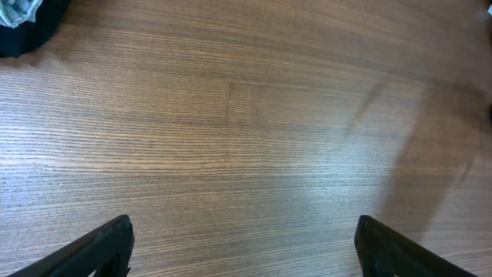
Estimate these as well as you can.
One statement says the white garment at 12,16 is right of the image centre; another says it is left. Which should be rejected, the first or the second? The first
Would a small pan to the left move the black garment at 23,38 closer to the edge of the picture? No
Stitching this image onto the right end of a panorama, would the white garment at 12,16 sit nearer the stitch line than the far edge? Yes
